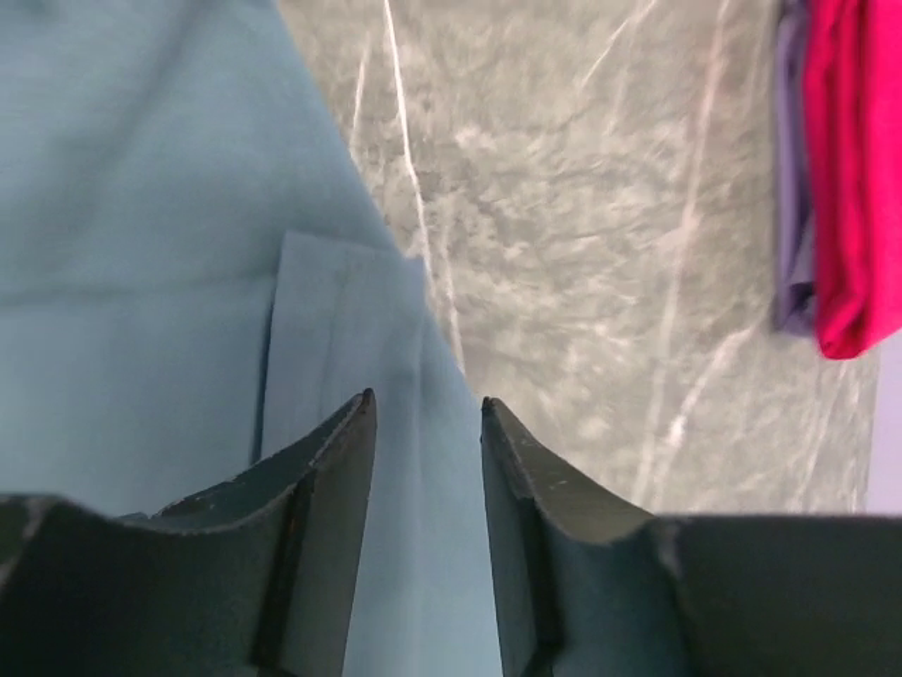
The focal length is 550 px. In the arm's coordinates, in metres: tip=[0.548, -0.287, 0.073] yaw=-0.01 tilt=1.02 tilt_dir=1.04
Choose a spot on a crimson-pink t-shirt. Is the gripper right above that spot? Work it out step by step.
Crimson-pink t-shirt: pixel (853, 169)
Spot straight below the gripper: (345, 389)
Error right in the image ≈ 0.290 m
Error up in the image ≈ 0.111 m
Image right, in the arm's axes = (cos(yaw), sin(yaw)) = (cos(-0.01), sin(-0.01)) = (1.000, -0.010)
Image up, in the arm's axes = (-sin(yaw), cos(yaw)) = (0.010, 1.000)
Move = error right · image right + error up · image up = 0.290 · (1.000, -0.010) + 0.111 · (0.010, 1.000) = (0.291, 0.108) m
Target = tip + move = (0.548, -0.287) + (0.291, 0.108) = (0.839, -0.179) m
Distance to move = √(0.291² + 0.108²) = 0.310 m
Lined up (within 0.02 m)? 0.310 ≥ 0.02, so no
